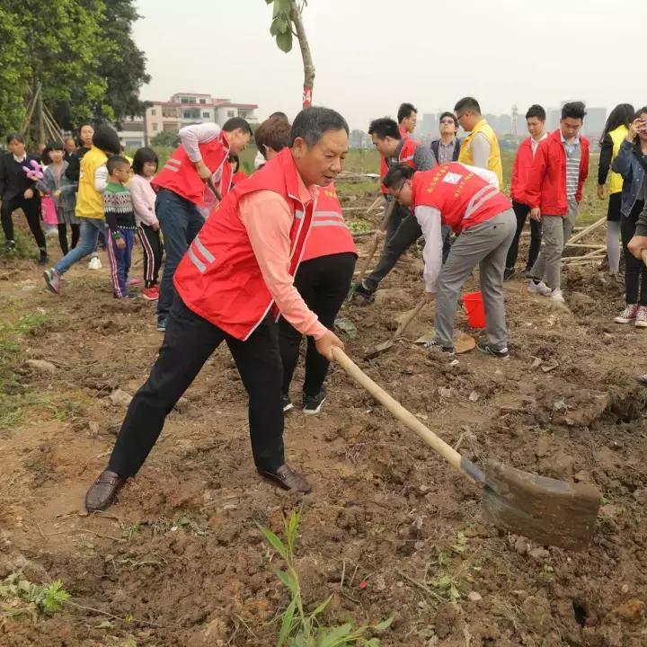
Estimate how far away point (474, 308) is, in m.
5.215
